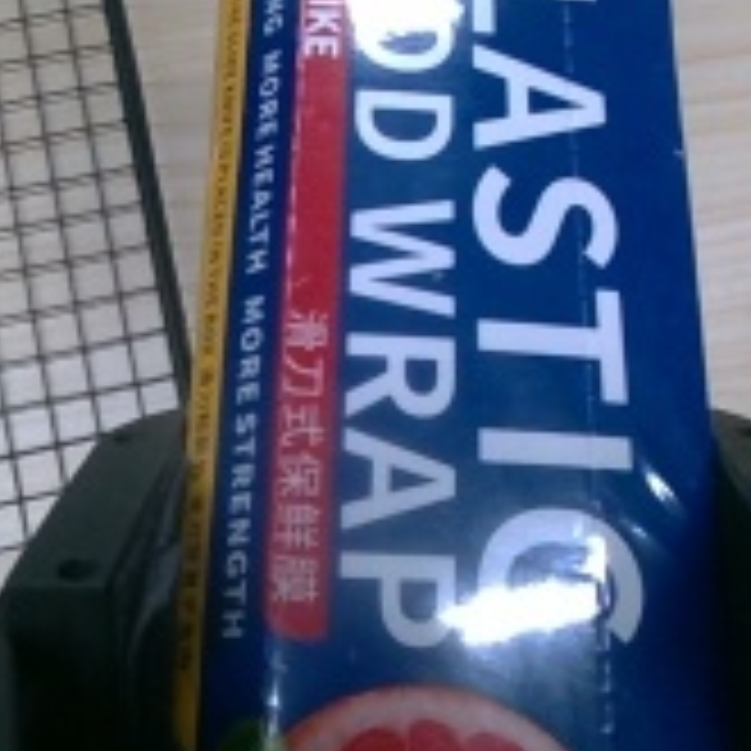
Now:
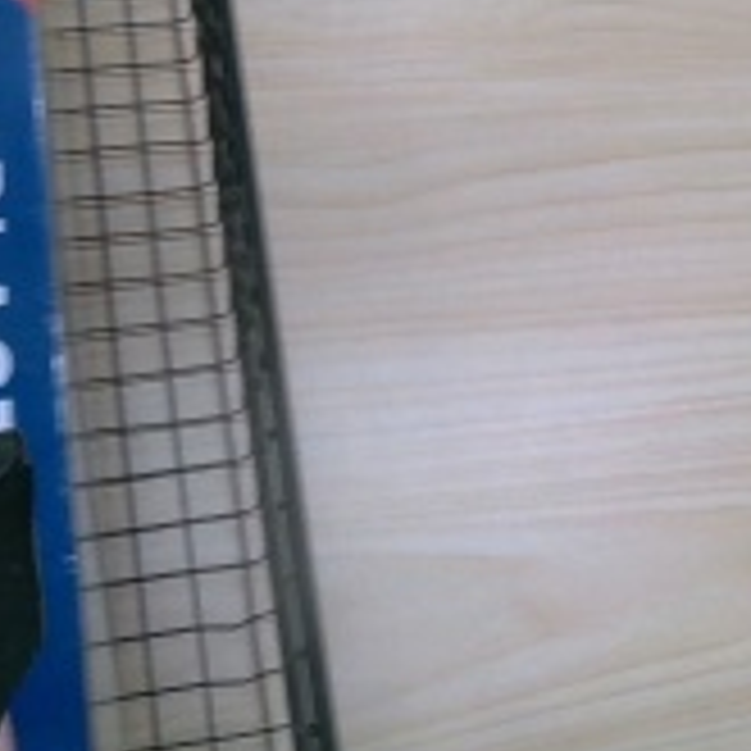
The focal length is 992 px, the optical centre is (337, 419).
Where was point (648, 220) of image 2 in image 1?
hidden
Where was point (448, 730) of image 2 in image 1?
hidden
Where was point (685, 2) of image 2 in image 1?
out of view
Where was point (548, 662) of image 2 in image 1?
hidden
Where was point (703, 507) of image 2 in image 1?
hidden
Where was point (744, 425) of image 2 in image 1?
hidden
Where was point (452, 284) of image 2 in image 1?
hidden
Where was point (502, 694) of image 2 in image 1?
hidden
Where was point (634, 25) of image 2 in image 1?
out of view
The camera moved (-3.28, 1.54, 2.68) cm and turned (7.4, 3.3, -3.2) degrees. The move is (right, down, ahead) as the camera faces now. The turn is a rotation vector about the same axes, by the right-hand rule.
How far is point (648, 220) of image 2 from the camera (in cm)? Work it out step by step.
Same point in image 1: hidden, so can't triangulate
Estimated depth: about 28.9 cm
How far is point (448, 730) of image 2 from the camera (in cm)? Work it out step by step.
Same point in image 1: hidden, so can't triangulate
Estimated depth: about 24.1 cm
